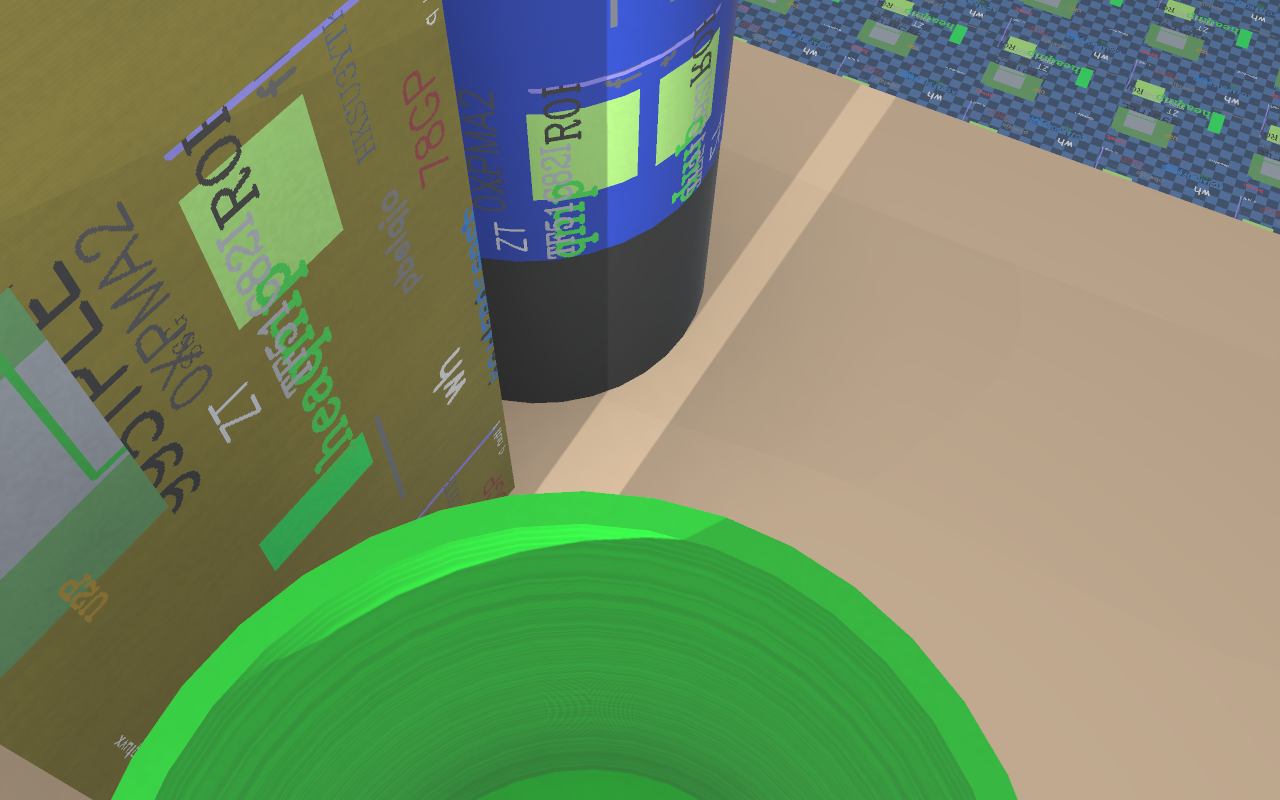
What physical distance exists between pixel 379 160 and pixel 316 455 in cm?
3.6

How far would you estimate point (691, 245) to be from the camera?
190mm

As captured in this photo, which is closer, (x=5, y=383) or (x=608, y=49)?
(x=5, y=383)

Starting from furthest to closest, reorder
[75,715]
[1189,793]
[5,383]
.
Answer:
[1189,793] > [75,715] > [5,383]

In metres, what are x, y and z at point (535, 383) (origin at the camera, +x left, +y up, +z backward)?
(0.018, 0.003, -0.199)

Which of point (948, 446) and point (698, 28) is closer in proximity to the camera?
point (698, 28)

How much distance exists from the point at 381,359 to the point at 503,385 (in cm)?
6.6

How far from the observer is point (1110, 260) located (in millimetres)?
223

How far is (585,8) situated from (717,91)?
0.121 feet

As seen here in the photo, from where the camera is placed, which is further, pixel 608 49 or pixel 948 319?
pixel 948 319

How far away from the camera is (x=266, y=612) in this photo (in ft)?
0.306

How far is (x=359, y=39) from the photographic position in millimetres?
102

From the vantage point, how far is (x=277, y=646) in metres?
0.093

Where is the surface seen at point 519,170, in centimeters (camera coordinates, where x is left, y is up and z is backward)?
(1.6, 3.0, -15.4)

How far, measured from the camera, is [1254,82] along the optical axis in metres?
1.564

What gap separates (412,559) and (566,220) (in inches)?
3.04

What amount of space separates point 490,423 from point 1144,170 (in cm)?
149.0

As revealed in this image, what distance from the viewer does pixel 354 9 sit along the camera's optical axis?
9.9 cm

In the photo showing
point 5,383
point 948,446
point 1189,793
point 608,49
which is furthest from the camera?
point 948,446

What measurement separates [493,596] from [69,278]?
0.045m

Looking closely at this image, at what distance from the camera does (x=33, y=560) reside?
100mm

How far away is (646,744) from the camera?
0.154 meters

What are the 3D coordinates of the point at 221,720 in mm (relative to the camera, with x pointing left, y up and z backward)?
(32, -25, -92)
